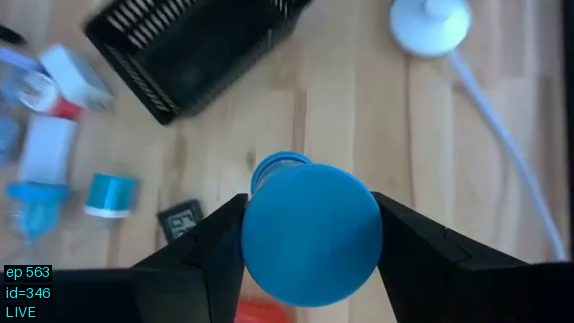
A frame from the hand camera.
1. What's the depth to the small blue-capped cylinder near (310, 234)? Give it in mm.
About 88 millimetres from the camera.
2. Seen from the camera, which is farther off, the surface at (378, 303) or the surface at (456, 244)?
The surface at (378, 303) is the farther one.
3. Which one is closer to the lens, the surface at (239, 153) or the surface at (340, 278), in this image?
That would be the surface at (340, 278).
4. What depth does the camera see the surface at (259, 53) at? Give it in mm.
I'd say 247 millimetres.
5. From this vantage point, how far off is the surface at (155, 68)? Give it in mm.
Roughly 276 millimetres from the viewpoint.
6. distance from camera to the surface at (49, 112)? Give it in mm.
The camera is 258 millimetres from the surface at (49, 112).
